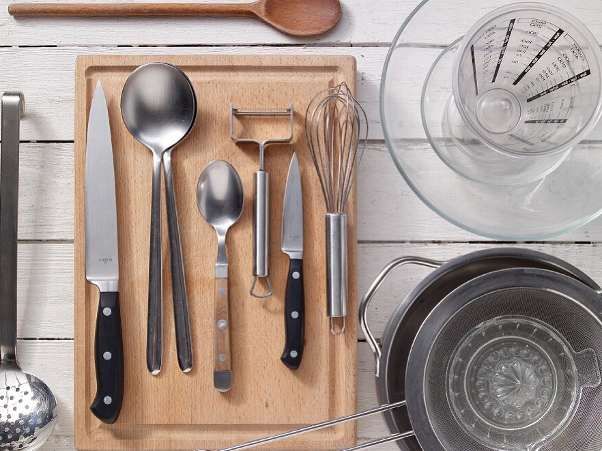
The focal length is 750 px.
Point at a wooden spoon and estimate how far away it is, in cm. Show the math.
Position in the image: (267, 9)
Opposite edges: (9, 9), (340, 9)
Size in the image = 340 − 9 = 331 px
True size ≈ 30.4 cm
Distance = focal length × true size ÷ size in the image = 750 × 30.4 ÷ 331 = 68.9 cm
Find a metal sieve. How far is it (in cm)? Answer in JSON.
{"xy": [561, 431], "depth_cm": 61.9}
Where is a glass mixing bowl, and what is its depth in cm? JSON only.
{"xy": [518, 103], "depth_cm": 62.9}
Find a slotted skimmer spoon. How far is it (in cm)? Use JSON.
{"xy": [3, 392], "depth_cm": 67.4}
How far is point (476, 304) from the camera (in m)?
0.597
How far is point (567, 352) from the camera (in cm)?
62.0
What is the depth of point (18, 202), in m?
0.677
